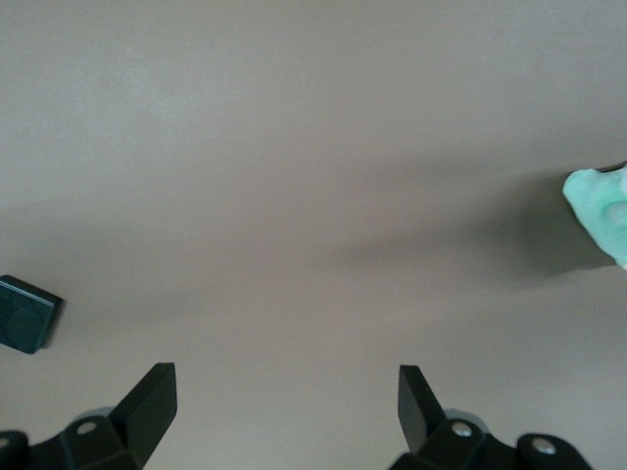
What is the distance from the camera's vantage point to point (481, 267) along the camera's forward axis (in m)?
0.458

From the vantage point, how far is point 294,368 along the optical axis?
1.645 feet

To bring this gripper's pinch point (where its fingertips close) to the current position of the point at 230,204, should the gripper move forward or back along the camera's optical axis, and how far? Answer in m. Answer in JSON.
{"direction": "forward", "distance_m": 0.271}

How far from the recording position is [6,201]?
433 millimetres

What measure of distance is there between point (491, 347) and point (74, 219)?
1.768 feet

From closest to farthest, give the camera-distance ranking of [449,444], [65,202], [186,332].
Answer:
[449,444], [65,202], [186,332]

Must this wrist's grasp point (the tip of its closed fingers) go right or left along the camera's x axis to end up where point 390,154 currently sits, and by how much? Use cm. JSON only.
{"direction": "right", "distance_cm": 9.3}

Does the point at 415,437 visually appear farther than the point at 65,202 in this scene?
No

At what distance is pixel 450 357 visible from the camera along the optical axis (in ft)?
1.629

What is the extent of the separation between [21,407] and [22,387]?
35mm

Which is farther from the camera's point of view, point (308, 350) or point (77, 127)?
point (308, 350)

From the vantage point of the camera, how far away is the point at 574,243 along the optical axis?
44.8 centimetres

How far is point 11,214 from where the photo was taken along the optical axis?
1.438ft

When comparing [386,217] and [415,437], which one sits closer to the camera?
[415,437]

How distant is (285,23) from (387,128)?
14.9 centimetres

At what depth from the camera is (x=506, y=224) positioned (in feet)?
1.449

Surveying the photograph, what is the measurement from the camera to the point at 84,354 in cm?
49.5

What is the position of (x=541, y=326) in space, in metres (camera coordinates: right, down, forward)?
(0.289, 0.116, 0.482)

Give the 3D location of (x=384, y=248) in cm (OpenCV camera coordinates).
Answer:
(8.1, 1.4, 45.1)

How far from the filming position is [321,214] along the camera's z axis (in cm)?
43.9

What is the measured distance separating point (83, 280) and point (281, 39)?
367mm

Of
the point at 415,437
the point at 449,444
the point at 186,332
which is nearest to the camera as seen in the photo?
the point at 449,444

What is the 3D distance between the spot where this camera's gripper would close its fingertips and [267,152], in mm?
299

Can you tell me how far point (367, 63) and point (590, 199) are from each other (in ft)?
0.882

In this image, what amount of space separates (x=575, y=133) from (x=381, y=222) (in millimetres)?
231

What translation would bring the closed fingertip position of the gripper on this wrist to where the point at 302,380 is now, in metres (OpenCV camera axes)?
(-0.008, 0.133, 0.343)

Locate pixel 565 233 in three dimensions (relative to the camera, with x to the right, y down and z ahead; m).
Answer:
(0.295, -0.004, 0.445)
